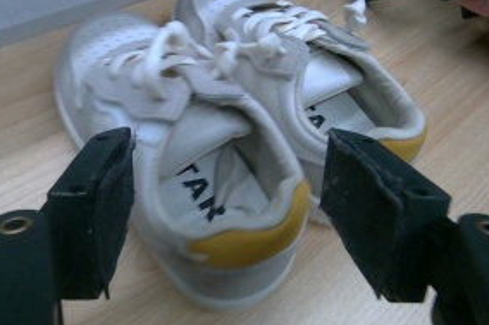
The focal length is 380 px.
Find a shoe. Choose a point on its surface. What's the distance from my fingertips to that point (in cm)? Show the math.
Where the fingertips would meet: pixel (224, 159), depth ≈ 11.4 cm
Shoe: pixel (221, 190), depth ≈ 16.7 cm
Ahead = object depth − fingertip depth = 16.7 − 11.4 = 5.3 cm
Right of the fingertips ≈ 0.3 cm
Down from the fingertips ≈ 1.7 cm
Total distance = √(ahead² + right² + down²) = √(5.3² + 0.3² + 1.7²) = 5.6 cm
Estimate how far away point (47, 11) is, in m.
0.232
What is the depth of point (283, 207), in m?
0.115
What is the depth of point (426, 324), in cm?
17.0
